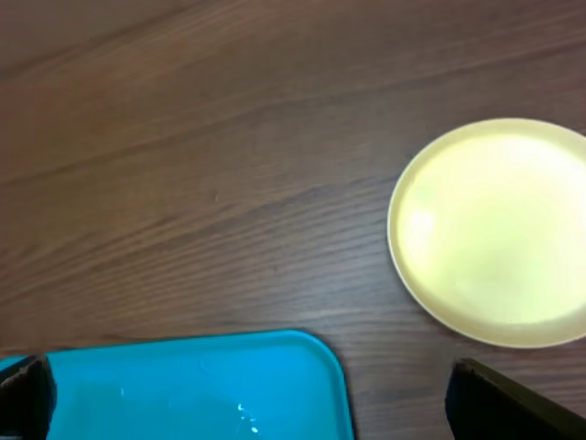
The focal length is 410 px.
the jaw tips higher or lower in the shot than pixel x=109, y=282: lower
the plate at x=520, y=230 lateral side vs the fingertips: right
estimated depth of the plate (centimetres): 34.7
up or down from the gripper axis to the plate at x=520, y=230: down
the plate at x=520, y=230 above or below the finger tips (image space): above
